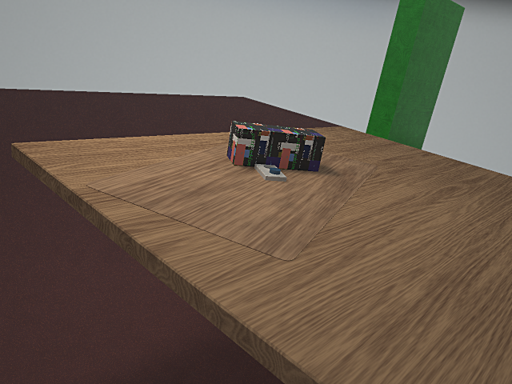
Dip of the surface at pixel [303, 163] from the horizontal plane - 90 degrees
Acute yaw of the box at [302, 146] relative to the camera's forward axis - 71 degrees
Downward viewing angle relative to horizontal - 20 degrees
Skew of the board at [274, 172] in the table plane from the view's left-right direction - 73 degrees
